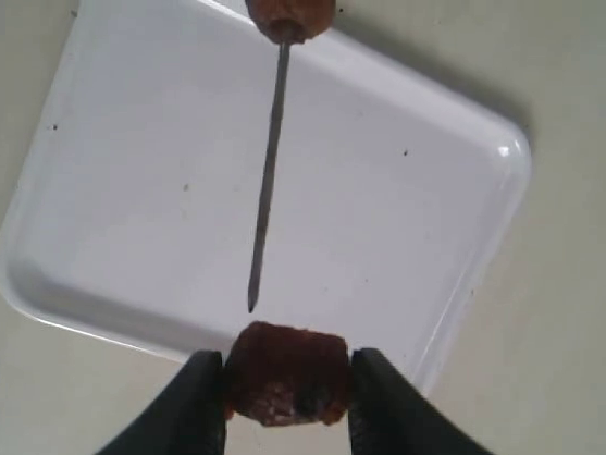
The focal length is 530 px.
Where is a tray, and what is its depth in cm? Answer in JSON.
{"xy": [125, 244], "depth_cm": 28.7}
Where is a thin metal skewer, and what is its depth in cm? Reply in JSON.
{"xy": [254, 294], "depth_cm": 30.9}
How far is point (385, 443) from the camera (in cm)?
8.7
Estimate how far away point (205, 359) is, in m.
0.109
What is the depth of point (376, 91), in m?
0.299
